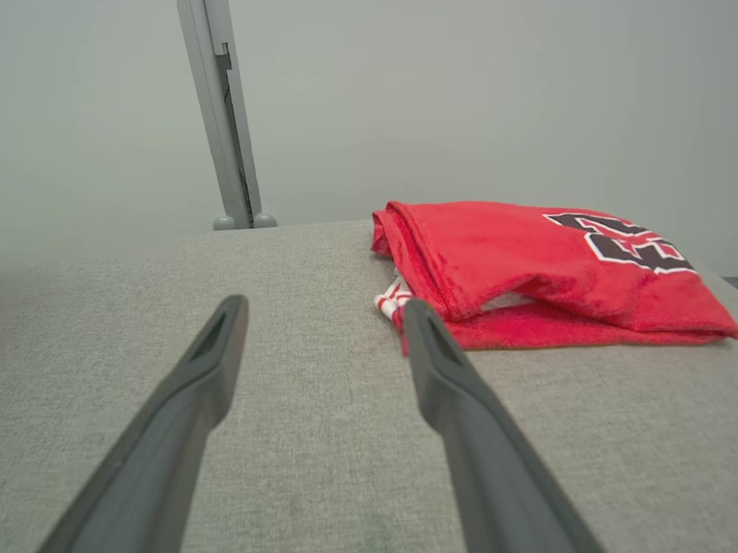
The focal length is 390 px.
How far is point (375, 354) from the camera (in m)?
0.23
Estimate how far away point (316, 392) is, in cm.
21.0
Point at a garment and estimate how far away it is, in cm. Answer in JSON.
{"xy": [536, 276], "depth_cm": 21.9}
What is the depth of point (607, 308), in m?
0.23
